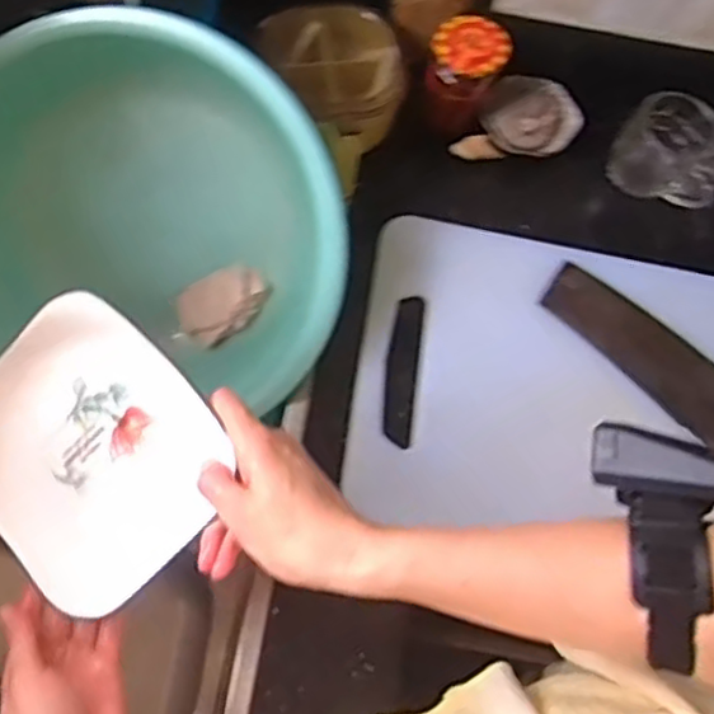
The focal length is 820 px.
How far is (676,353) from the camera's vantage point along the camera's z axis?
2.516 ft

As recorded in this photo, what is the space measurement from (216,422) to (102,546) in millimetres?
131

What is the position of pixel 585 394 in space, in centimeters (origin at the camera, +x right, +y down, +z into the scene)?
(19.4, 2.5, 74.9)

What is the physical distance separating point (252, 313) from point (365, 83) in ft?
0.825

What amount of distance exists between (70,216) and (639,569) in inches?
24.38

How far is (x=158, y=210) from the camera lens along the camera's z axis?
80.4 centimetres

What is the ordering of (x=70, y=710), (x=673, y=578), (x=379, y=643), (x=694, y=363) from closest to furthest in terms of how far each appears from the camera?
(x=673, y=578) → (x=70, y=710) → (x=379, y=643) → (x=694, y=363)

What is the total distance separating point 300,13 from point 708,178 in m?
0.420

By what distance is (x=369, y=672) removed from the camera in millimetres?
656

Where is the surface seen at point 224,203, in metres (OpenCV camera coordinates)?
(-0.134, -0.155, 0.790)

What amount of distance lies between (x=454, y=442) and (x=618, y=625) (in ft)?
0.982

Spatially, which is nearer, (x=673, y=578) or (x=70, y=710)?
(x=673, y=578)

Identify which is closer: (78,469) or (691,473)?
(691,473)

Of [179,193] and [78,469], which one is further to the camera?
[179,193]

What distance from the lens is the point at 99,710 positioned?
0.548 m

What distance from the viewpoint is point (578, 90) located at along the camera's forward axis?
89.4 centimetres

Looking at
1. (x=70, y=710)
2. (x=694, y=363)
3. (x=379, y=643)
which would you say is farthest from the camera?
(x=694, y=363)

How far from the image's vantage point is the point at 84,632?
577mm

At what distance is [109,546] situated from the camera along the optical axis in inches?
22.20

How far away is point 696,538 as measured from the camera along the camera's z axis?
0.429 metres

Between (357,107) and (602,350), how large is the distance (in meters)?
0.311

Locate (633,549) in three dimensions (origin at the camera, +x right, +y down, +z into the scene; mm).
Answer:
(131, 88, 435)

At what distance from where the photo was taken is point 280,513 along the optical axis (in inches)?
18.91
